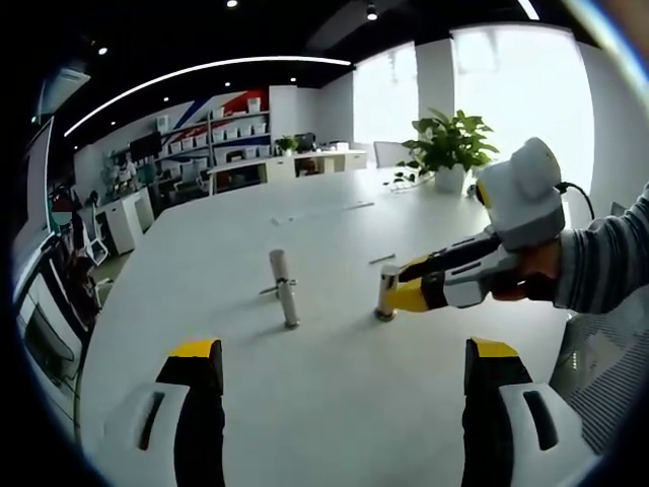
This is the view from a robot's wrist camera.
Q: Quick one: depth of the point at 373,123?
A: 3.500 meters
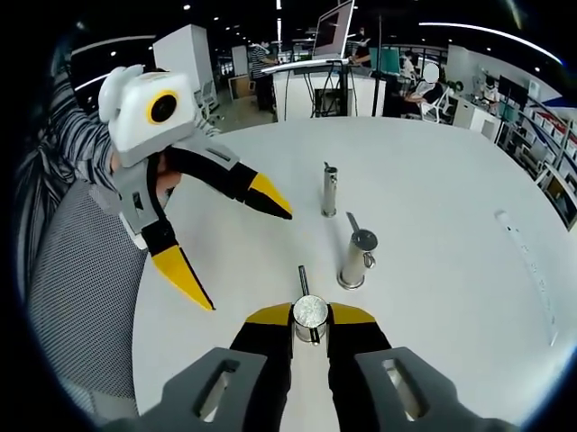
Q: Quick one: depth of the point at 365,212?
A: 0.232 meters
